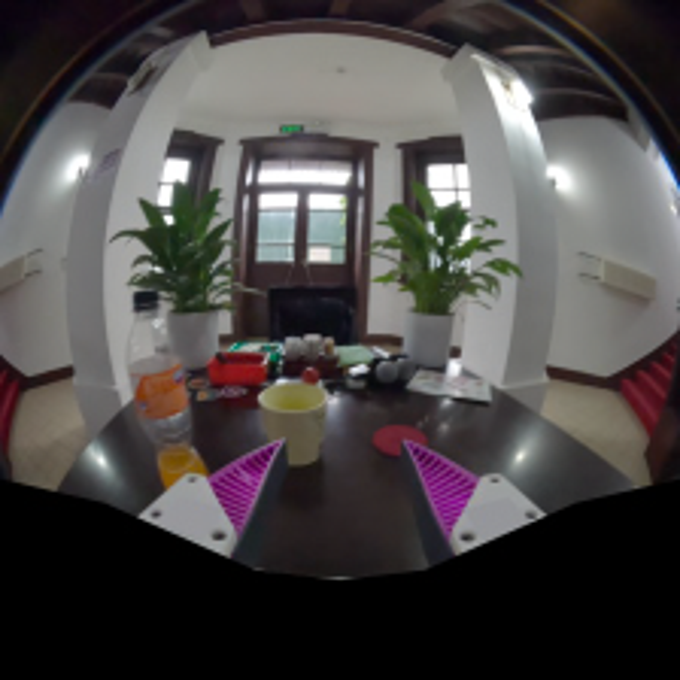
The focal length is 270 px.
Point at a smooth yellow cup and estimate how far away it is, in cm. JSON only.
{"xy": [305, 423], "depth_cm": 31.3}
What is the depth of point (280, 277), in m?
3.776
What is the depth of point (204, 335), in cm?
65.0
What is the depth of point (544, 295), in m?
1.148
